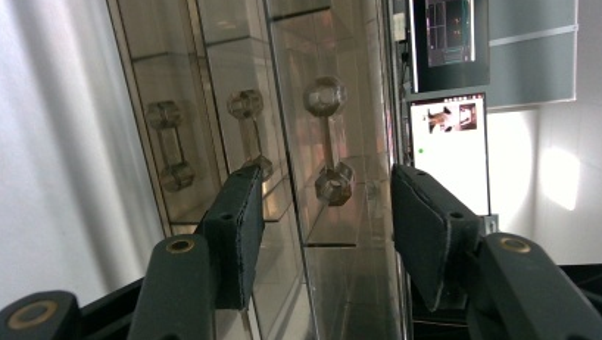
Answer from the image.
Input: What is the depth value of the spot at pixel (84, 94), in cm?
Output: around 11.1 cm
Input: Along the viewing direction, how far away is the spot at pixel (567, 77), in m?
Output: around 1.538 m
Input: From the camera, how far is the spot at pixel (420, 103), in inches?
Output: around 61.8 in
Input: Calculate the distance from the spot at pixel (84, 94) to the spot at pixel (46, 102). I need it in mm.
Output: around 14 mm
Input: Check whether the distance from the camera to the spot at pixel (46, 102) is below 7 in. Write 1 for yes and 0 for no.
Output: 1
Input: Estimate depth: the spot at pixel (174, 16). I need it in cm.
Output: around 11.9 cm
